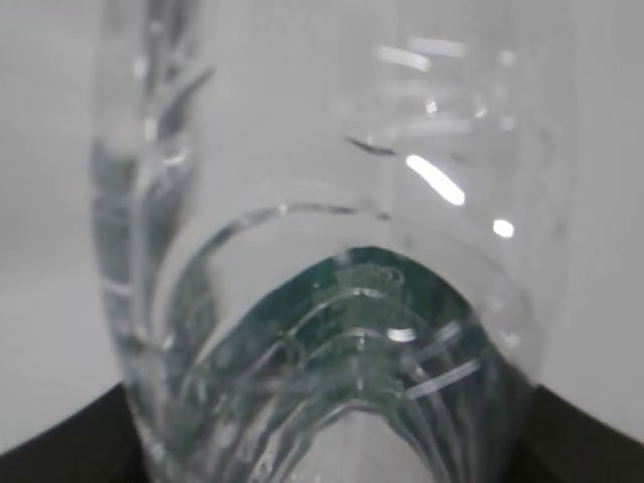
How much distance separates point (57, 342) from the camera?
10.27 inches

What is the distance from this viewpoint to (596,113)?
0.34 m

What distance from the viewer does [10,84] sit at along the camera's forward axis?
250mm

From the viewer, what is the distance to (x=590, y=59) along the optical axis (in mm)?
349

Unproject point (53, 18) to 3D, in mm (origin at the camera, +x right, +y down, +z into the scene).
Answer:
(-142, -108, 261)

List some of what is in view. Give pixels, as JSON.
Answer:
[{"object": "dark green label", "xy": [367, 277]}]

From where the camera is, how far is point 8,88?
0.817 feet

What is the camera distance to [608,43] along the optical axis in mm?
344

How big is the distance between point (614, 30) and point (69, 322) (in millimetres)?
392

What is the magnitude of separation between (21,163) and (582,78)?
0.35m

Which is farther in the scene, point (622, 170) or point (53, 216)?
point (622, 170)

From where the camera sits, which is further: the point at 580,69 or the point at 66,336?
the point at 580,69

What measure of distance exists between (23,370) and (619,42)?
1.362ft

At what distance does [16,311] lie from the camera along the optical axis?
0.822 feet

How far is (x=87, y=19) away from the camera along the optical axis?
0.27m

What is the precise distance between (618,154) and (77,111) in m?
0.34

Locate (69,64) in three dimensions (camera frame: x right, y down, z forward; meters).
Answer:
(-0.135, -0.084, 0.264)
